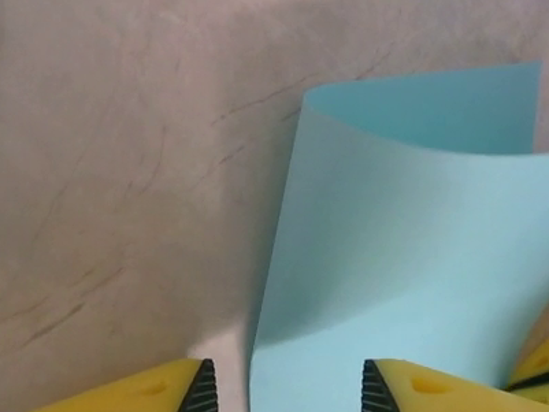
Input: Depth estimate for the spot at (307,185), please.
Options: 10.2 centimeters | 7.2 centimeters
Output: 10.2 centimeters
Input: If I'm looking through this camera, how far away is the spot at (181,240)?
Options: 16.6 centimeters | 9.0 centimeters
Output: 9.0 centimeters
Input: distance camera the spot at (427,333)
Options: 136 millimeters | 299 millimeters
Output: 136 millimeters
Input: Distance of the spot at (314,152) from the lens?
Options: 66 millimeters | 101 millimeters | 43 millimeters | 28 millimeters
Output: 101 millimeters
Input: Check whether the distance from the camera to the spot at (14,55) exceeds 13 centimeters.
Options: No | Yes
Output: No
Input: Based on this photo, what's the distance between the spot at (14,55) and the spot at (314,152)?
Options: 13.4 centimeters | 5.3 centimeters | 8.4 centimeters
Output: 5.3 centimeters
